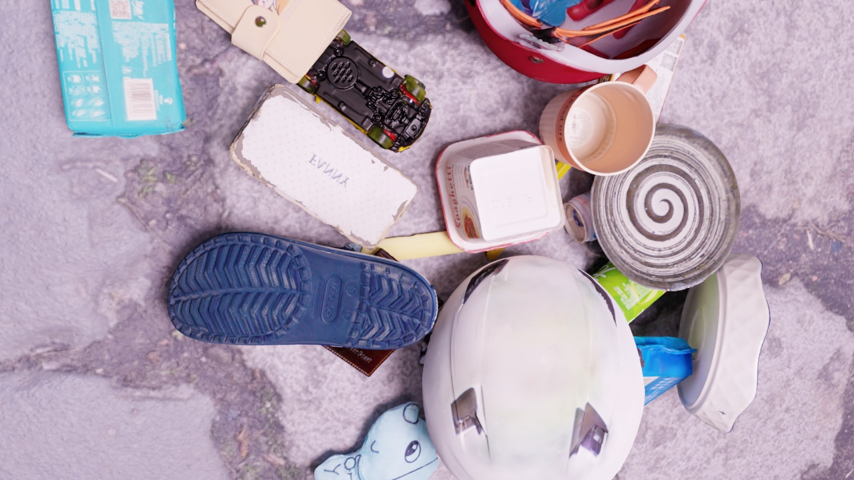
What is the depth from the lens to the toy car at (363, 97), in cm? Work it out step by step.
Edge pixels: (320, 56), (423, 131)
Real size parallel to the image plane ~ 12.1 cm
Size in the image = sqrt((423 - 320)**2 + (131 - 56)**2) = 127 px
Focal length ~ 610 px
Depth = focal length * real size / size in the image = 610 * 12.1 / 127 = 58.1 cm
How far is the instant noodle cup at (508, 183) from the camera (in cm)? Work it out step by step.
Edge pixels: (441, 202), (558, 179)
Real size parallel to the image plane ~ 11.6 cm
Size in the image = sqrt((558 - 441)**2 + (202 - 179)**2) = 119 px
Depth = focal length * real size / size in the image = 610 * 11.6 / 119 = 59.5 cm
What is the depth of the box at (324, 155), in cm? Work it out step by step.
Edge pixels: (249, 116), (394, 223)
Real size parallel to the image plane ~ 17.3 cm
Size in the image = sqrt((394 - 249)**2 + (223 - 116)**2) = 180 px
Depth = focal length * real size / size in the image = 610 * 17.3 / 180 = 58.6 cm
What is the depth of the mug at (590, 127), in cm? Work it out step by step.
Edge pixels: (539, 121), (655, 121)
Real size parallel to the image plane ~ 11.2 cm
Size in the image = 655 - 539 = 116 px
Depth = focal length * real size / size in the image = 610 * 11.2 / 116 = 58.9 cm
